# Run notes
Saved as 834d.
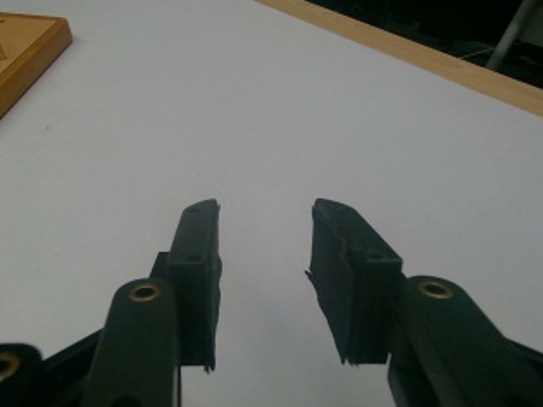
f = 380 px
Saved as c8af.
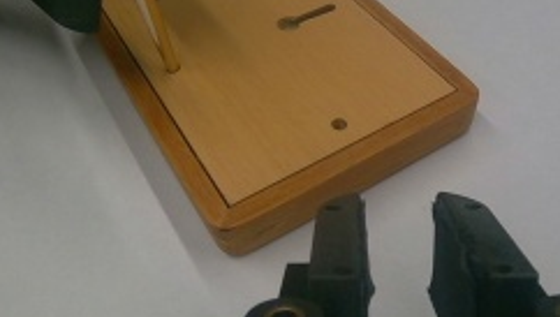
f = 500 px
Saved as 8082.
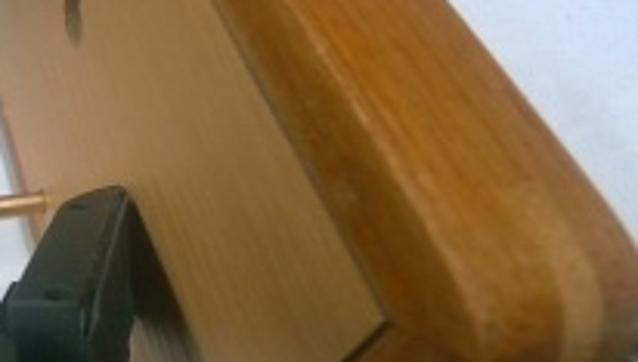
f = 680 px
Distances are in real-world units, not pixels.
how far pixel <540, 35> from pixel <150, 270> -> 0.15m
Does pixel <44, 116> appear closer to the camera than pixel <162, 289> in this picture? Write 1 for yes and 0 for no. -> 0
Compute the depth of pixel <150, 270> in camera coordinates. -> 0.09m
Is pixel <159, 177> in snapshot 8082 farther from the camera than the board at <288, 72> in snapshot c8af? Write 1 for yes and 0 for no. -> 0
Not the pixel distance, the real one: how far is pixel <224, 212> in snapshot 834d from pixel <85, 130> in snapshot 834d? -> 0.13m
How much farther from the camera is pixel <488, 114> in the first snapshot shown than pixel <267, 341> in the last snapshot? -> 0.27m
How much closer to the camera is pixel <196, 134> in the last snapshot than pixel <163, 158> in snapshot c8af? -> 0.15m
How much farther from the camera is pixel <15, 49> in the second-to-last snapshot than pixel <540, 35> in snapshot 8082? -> 0.07m
